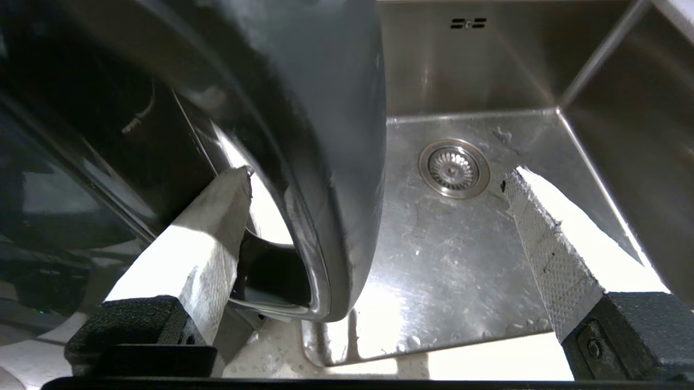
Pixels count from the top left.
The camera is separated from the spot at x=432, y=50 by 51 cm.
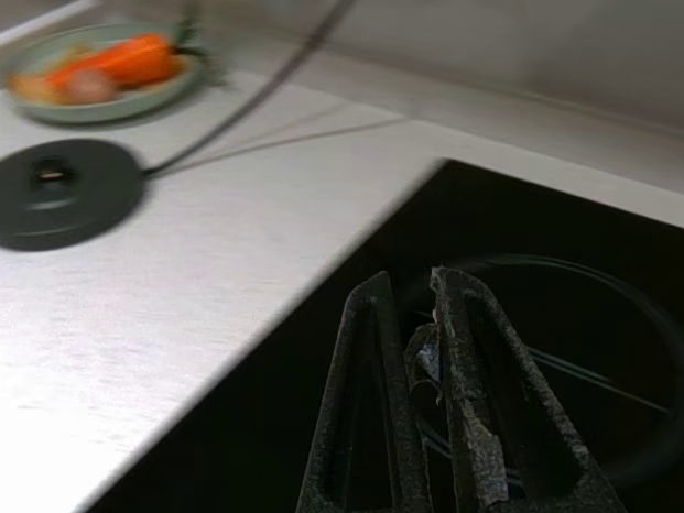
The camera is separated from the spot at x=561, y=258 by 50 cm.
